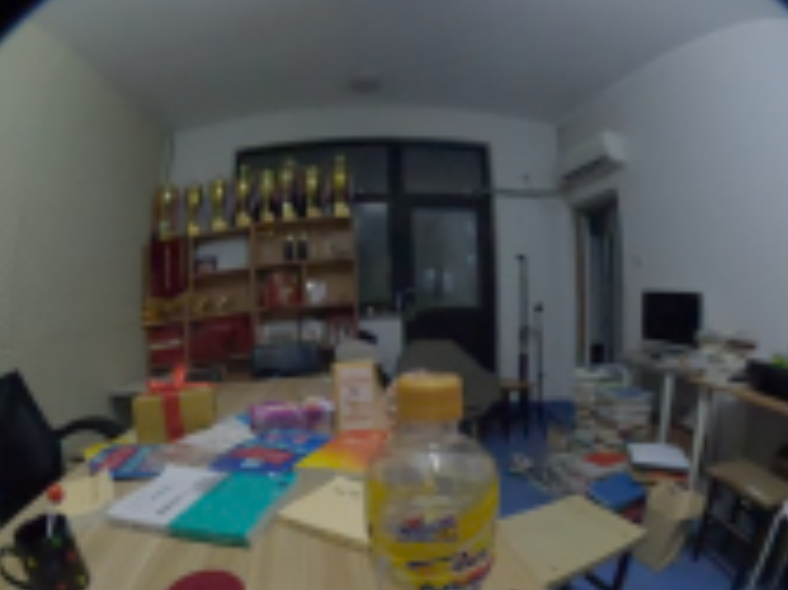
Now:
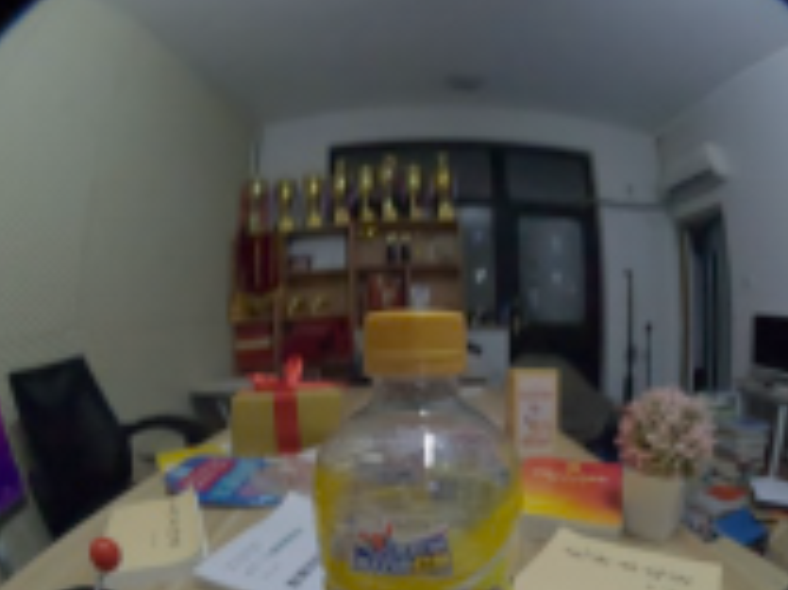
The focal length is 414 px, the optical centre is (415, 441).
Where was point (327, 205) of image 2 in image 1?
[232, 208]
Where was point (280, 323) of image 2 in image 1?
[189, 323]
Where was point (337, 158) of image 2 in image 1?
[242, 162]
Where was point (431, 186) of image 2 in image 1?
[328, 186]
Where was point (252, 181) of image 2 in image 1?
[163, 189]
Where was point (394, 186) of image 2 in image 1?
[293, 187]
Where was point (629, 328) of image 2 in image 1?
[523, 309]
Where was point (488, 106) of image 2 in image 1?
[389, 104]
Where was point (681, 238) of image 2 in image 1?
[578, 222]
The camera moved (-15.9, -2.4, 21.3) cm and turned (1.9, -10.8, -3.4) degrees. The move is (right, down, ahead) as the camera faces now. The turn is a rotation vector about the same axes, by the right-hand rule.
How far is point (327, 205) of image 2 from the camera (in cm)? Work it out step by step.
Match in image 1: (232, 208)
Lens distortion: too large to triangulate
Depth ~ 285.9 cm
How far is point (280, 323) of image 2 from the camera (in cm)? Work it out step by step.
Match in image 1: (189, 323)
Lens distortion: too large to triangulate
Depth ~ 301.8 cm
